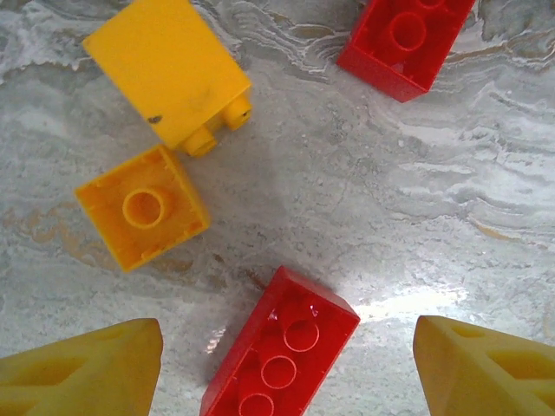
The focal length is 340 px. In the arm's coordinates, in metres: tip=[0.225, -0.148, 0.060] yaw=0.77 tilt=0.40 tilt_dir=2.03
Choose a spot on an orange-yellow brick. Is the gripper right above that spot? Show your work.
Orange-yellow brick: at (143, 205)
Going straight down, the gripper lands at: (275, 299)
Error right in the image ≈ -0.045 m
Error up in the image ≈ 0.035 m
Image right, in the arm's axes = (cos(yaw), sin(yaw)) = (cos(0.77), sin(0.77)) = (0.718, 0.696)
Image up, in the arm's axes = (-sin(yaw), cos(yaw)) = (-0.696, 0.718)
Move = error right × image right + error up × image up = -0.045 × (0.718, 0.696) + 0.035 × (-0.696, 0.718) = (-0.057, -0.006) m
Goal = tip + move = (0.225, -0.148) + (-0.057, -0.006) = (0.168, -0.154) m
Distance to move = √((-0.057)² + (-0.006)²) = 0.057 m
Lined up (within 0.02 m)? 0.057 ≥ 0.02, so no
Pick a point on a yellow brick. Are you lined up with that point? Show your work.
Yellow brick: at (157, 48)
Going straight down, the gripper lands at: (275, 299)
Error right in the image ≈ -0.035 m
Error up in the image ≈ 0.081 m
Image right, in the arm's axes = (cos(yaw), sin(yaw)) = (cos(0.77), sin(0.77)) = (0.718, 0.696)
Image up, in the arm's axes = (-sin(yaw), cos(yaw)) = (-0.696, 0.718)
Move = error right × image right + error up × image up = -0.035 × (0.718, 0.696) + 0.081 × (-0.696, 0.718) = (-0.082, 0.034) m
Goal = tip + move = (0.225, -0.148) + (-0.082, 0.034) = (0.143, -0.114) m
Distance to move = √((-0.082)² + 0.034²) = 0.089 m
Lined up (within 0.02 m)? 0.089 ≥ 0.02, so no
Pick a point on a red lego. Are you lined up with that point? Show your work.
Red lego: at (401, 41)
Going straight down, the gripper lands at: (275, 299)
Error right in the image ≈ 0.047 m
Error up in the image ≈ 0.094 m
Image right, in the arm's axes = (cos(yaw), sin(yaw)) = (cos(0.77), sin(0.77)) = (0.718, 0.696)
Image up, in the arm's axes = (-sin(yaw), cos(yaw)) = (-0.696, 0.718)
Move = error right × image right + error up × image up = 0.047 × (0.718, 0.696) + 0.094 × (-0.696, 0.718) = (-0.032, 0.100) m
Goal = tip + move = (0.225, -0.148) + (-0.032, 0.100) = (0.193, -0.048) m
Distance to move = √((-0.032)² + 0.100²) = 0.105 m
Lined up (within 0.02 m)? 0.105 ≥ 0.02, so no
